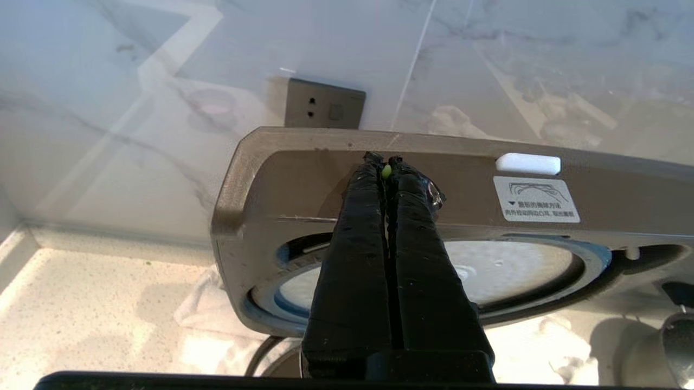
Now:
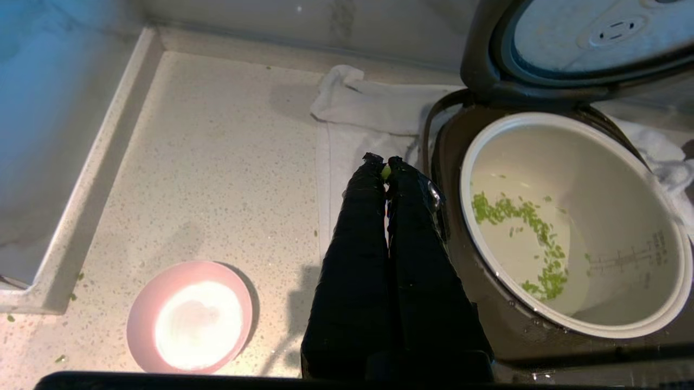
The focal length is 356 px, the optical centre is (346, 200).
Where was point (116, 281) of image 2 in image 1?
out of view
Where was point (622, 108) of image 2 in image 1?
hidden
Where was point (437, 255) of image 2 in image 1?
on the gripper
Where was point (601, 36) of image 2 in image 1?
hidden
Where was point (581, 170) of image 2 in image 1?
out of view
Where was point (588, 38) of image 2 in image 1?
hidden
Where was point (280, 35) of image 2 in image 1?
[160, 234]
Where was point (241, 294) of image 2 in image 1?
out of view
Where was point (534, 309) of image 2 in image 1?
out of view
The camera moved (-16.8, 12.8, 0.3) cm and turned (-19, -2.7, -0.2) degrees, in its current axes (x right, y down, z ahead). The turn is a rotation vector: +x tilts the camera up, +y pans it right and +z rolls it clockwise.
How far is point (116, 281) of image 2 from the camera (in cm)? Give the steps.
Match in image 1: out of view, so can't triangulate
Estimated depth ≈ 40.3 cm
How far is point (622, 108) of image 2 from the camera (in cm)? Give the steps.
Match in image 1: hidden, so can't triangulate
Estimated depth ≈ 67.5 cm
